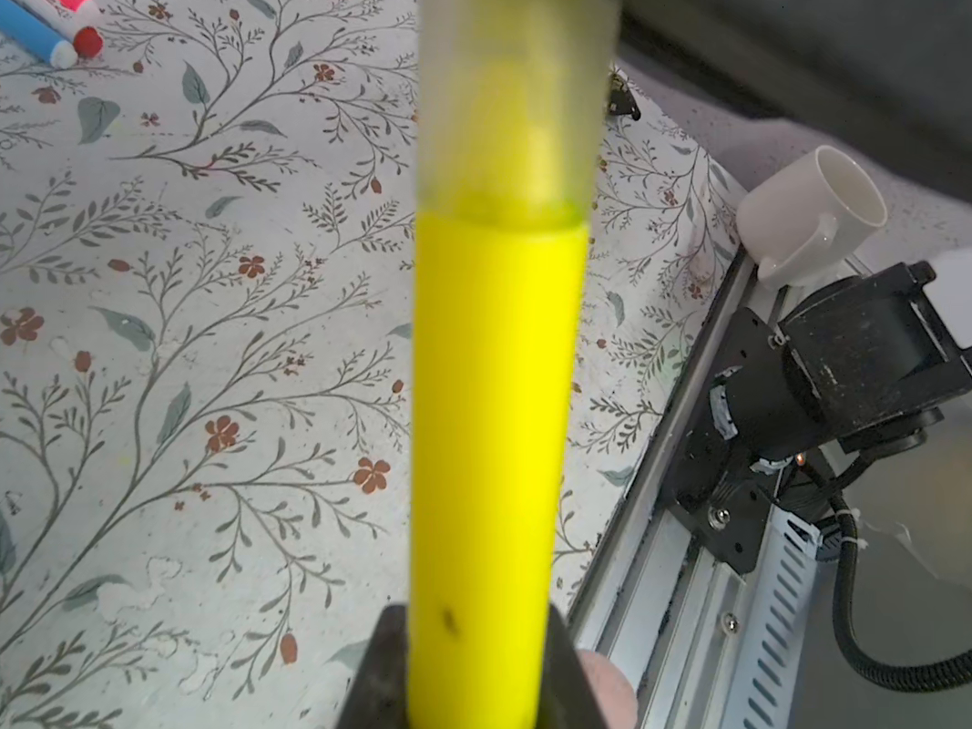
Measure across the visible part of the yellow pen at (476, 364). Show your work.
True size ≈ 1.4 cm
Edge pixels: (412, 363), (574, 366)
Apparent size = √((574 - 412)² + (366 - 363)²) = 162 px
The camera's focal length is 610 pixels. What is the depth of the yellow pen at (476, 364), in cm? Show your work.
Depth = focal length · true size / apparent size = 610 · 1.4 / 162 = 5.3 cm
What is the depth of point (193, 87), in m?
0.375
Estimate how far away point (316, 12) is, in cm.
45.9
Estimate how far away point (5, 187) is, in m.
0.297
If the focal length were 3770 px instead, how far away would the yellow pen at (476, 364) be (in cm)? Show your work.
Depth = focal length · true size / apparent size = 3770 · 1.4 / 162 = 32.6 cm
